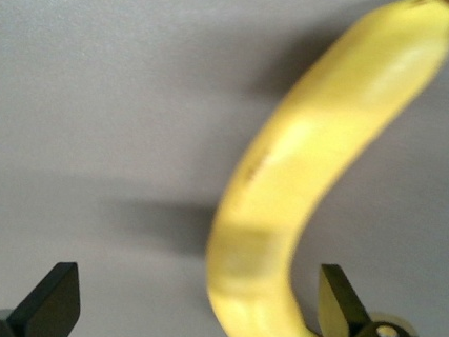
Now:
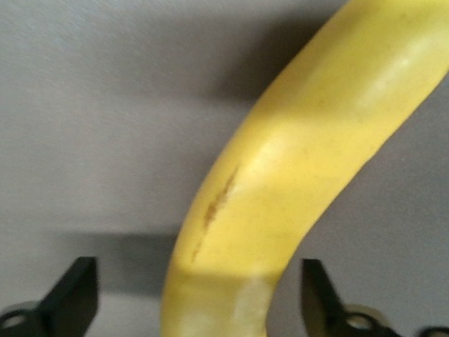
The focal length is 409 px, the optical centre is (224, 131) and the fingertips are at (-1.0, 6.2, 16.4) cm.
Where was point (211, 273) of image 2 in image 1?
[248, 220]
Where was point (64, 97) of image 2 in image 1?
[138, 88]
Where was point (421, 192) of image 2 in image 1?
[417, 171]
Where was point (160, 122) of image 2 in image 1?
[210, 109]
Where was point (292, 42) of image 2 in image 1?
[315, 49]
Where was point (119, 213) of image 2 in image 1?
[174, 180]
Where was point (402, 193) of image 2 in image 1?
[401, 172]
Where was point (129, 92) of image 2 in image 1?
[188, 85]
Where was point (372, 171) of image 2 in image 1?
[376, 153]
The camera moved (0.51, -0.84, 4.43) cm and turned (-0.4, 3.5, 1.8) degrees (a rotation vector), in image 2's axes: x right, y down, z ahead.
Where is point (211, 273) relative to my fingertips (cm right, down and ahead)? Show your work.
In image 1: (248, 220)
Lens distortion: small
Corrected for the turn = (248, 220) rotated by (0.4, -3.5, -1.8) degrees = (226, 216)
Parallax in y = 216 - 273 = -57 px
Pixels from centre = 216 - 131 = 85 px
Depth = (focal length * move down - pixels from centre * move ahead) / parallax = (409 * (-0.84) - 85 * 4.43) / (-57) = (-343.56 - 376.55) / (-57) = -720.11 / (-57) = 12.6 cm
Right of the camera = (x - centre x) * depth / focal length = (211 - 224) * 12.6 / 409 = -0.4 cm
Down from the camera = (y - centre y) * depth / focal length = (273 - 131) * 12.6 / 409 = 4.4 cm
From the fingertips = (right, down, depth) - fingertips = (-0.4, 4.4, 12.6) - (-1.0, 6.2, 16.4) = (0.6, -1.8, -3.8) cm
Between the fingers? no
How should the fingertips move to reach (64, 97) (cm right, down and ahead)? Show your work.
In image 1: (138, 88)
Lens distortion: small
Corrected for the turn = (138, 88) rotated by (0.4, -3.5, -1.8) degrees = (110, 88)
Parallax in x = 110 - 64 = 46 px
Pixels from centre = 110 - 224 = -114 px
Depth = (focal length * move right - pixels from centre * move ahead) / parallax = (409 * 0.51 - (-114) * 4.43) / 46 = (208.59 - (-505.02)) / 46 = 713.61 / 46 = 15.5 cm
Right of the camera = (x - centre x) * depth / focal length = (64 - 224) * 15.5 / 409 = -6.1 cm
Down from the camera = (y - centre y) * depth / focal length = (97 - 131) * 15.5 / 409 = -1.3 cm
From the fingertips = (right, down, depth) - fingertips = (-6.1, -1.3, 15.5) - (-1.0, 6.2, 16.4) = (-5.1, -7.5, -0.9) cm
Between the fingers? no
